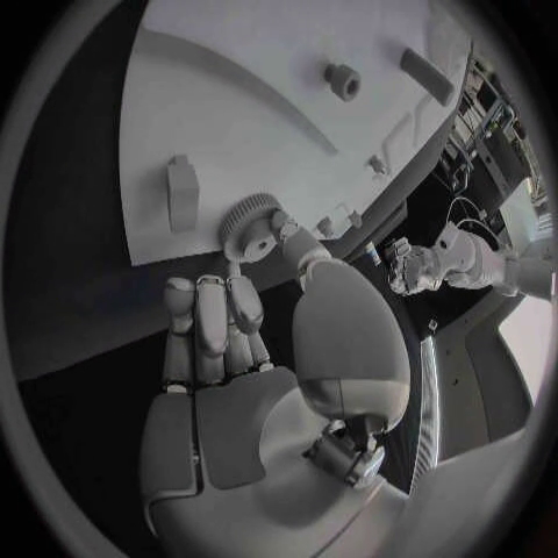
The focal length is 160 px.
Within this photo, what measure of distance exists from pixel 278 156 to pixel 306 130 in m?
0.02

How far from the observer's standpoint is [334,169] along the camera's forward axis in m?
0.13

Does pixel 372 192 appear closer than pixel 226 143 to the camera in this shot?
No

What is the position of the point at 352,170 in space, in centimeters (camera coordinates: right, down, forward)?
(8.9, -9.8, 14.9)

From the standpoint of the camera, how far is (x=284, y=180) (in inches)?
4.45

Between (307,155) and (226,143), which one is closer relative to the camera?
(226,143)

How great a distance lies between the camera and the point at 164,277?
126 millimetres

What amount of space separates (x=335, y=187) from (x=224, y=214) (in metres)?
0.13

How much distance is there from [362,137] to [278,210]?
9.5 cm

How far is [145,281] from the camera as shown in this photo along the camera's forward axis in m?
0.11

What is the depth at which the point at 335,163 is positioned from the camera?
12.5 centimetres

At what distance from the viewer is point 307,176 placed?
0.12 m

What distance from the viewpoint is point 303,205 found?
6.19 inches

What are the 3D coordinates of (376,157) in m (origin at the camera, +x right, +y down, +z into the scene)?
(0.122, -0.116, 0.144)

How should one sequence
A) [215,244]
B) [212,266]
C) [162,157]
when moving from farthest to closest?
[212,266], [215,244], [162,157]

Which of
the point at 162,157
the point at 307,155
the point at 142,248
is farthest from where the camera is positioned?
the point at 307,155

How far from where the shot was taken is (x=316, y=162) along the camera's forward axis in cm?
11.3

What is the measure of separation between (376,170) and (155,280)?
0.843ft

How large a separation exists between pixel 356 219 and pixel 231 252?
23.6 centimetres

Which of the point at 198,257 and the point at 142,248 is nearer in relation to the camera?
the point at 142,248

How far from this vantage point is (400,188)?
35.3 cm

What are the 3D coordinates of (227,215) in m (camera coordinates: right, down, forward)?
(-0.035, -0.037, 0.110)

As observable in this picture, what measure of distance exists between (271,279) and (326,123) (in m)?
0.25
